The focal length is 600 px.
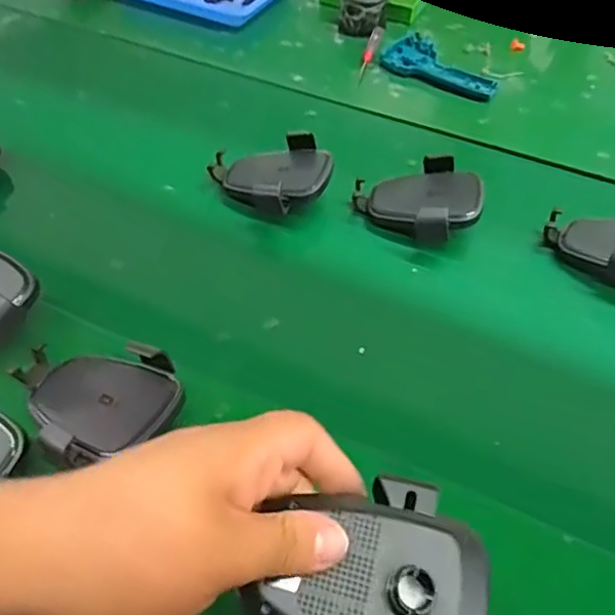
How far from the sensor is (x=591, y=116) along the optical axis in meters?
0.699

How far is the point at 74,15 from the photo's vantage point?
845 millimetres

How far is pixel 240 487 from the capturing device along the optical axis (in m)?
0.230

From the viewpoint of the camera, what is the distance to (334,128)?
2.198 ft

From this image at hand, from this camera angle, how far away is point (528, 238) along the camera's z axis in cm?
57.2

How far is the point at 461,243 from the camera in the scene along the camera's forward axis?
569 mm

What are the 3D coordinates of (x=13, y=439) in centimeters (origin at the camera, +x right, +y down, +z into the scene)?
(-17.1, 7.7, 35.1)

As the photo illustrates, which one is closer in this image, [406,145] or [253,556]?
[253,556]

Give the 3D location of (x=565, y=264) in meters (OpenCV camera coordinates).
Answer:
(0.235, -0.039, 0.549)

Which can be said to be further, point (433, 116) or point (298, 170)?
point (433, 116)

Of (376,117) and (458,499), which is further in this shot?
(376,117)

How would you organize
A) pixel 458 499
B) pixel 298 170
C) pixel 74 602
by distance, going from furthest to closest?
pixel 298 170 > pixel 458 499 > pixel 74 602

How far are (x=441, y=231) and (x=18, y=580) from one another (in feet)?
1.381

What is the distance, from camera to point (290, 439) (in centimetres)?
25.3

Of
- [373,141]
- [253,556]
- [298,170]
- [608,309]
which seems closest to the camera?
[253,556]

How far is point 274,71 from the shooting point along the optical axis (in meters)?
0.745

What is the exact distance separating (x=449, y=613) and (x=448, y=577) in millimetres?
13

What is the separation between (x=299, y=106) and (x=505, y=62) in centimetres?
28.4

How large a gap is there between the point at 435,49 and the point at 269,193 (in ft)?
1.279

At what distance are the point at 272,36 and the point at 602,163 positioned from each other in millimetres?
450

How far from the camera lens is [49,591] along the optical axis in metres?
0.186

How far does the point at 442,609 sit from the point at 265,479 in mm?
88

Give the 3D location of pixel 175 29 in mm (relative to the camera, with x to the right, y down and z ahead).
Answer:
(-180, -381, 823)
